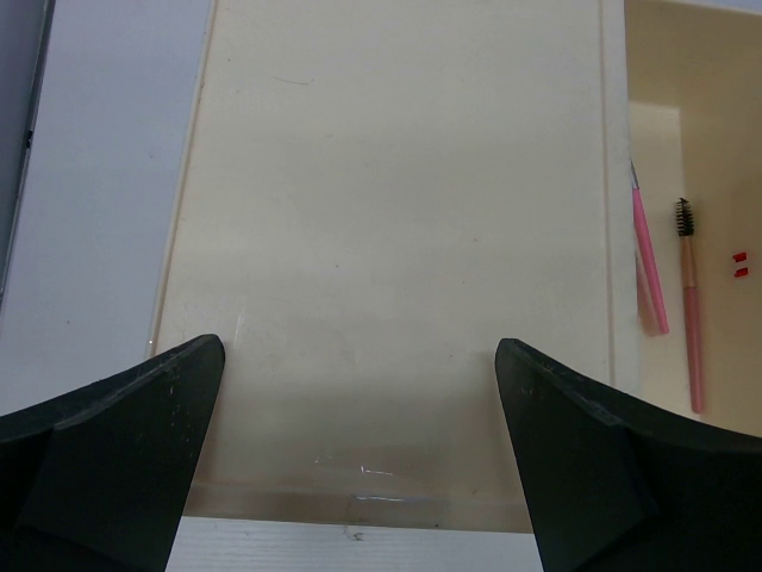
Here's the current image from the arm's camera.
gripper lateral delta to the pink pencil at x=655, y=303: 6.0 in to the right
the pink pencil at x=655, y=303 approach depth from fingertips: 2.7 in
